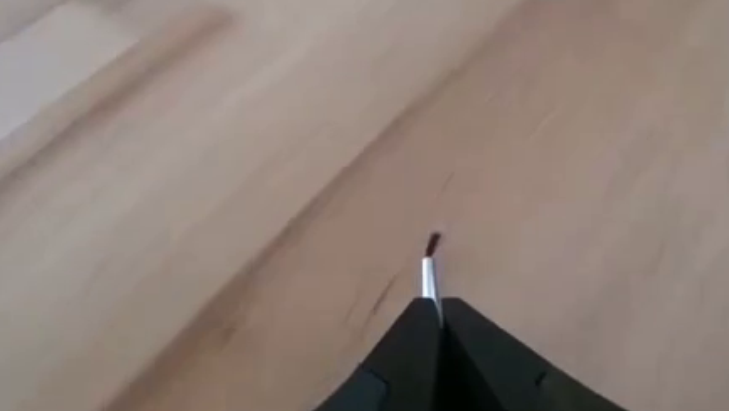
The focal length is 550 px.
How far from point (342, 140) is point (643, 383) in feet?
0.31

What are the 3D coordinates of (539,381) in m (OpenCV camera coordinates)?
(0.023, 0.023, 0.068)

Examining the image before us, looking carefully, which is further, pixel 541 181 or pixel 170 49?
pixel 170 49

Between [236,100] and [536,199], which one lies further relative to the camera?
[236,100]

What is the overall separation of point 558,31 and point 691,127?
4.9cm

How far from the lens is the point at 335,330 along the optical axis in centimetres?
12.3

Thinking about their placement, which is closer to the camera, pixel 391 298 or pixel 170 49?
pixel 391 298

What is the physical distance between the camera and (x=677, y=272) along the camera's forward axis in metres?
0.12

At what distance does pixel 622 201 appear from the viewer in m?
0.13

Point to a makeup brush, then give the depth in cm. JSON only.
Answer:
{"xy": [430, 268], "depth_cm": 12.7}

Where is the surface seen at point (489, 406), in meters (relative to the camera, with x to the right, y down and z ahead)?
(0.016, 0.027, 0.070)

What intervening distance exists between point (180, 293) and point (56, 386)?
0.03 meters

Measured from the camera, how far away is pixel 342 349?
0.12 m

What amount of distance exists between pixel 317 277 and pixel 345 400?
66 mm

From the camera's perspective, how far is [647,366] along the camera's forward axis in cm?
10.9

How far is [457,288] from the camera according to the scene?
0.12m

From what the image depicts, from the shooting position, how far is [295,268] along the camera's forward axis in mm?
133

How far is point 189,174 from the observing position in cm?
15.3
